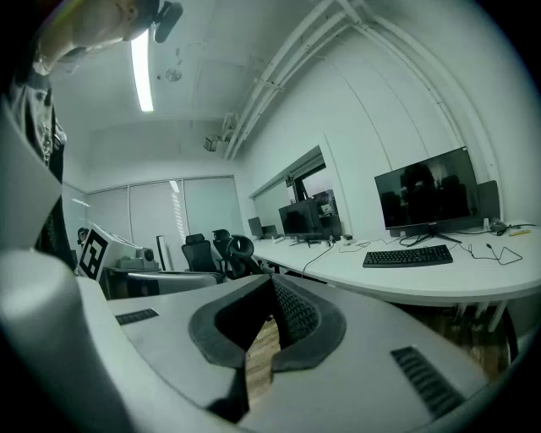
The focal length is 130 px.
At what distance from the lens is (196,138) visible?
267.0 cm

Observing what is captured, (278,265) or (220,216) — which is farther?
(220,216)

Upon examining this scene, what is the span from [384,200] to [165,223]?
332.5 cm

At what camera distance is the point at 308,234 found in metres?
1.290

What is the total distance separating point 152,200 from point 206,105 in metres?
2.296

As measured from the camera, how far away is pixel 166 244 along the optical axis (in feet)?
7.133

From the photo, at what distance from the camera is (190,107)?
1.987 meters

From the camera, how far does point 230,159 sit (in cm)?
304.7

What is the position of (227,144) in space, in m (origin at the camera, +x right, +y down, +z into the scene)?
(-1.021, -1.613, 2.752)

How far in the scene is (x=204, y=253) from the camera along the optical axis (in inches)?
86.69

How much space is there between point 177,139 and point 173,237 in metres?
2.184

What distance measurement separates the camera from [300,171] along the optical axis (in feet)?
5.942

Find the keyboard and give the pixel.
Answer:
(407, 256)

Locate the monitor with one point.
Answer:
(433, 194)

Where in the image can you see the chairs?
(221, 254)

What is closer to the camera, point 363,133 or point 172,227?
point 363,133

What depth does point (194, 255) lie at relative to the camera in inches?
80.05

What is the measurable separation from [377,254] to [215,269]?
2.475 m

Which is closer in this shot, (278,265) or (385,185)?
(385,185)

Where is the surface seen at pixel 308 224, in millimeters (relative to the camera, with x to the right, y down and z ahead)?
(382, 124, 1253)
